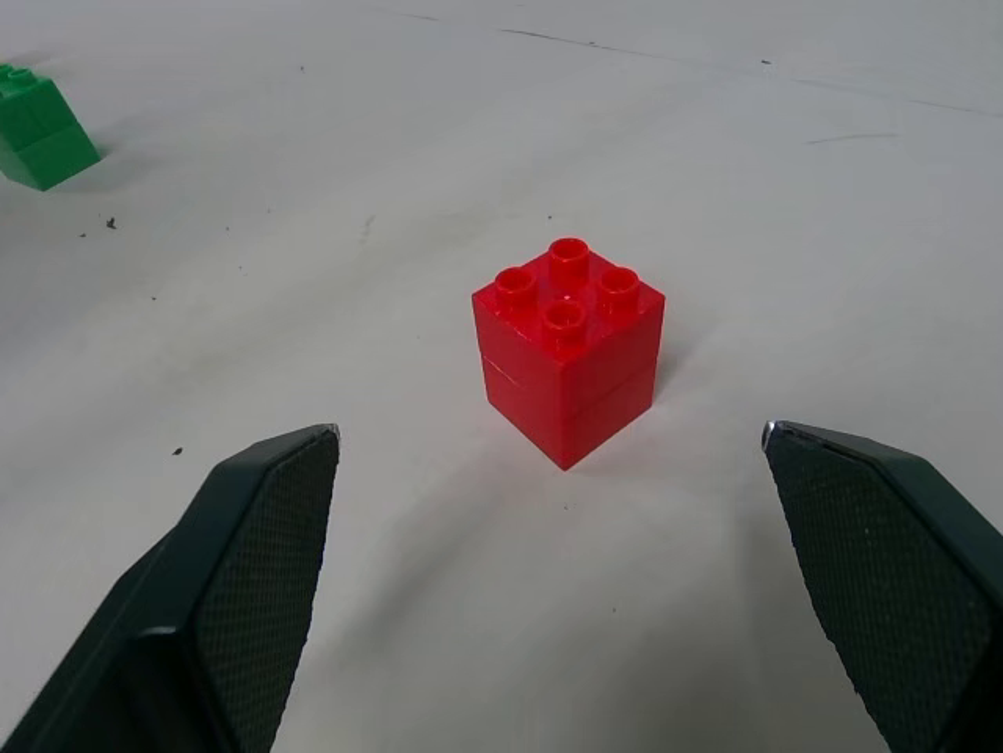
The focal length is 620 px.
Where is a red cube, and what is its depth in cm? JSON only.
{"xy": [569, 322], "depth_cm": 13.1}
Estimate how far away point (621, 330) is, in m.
0.131
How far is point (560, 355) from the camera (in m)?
0.126
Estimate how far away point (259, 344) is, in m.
0.188
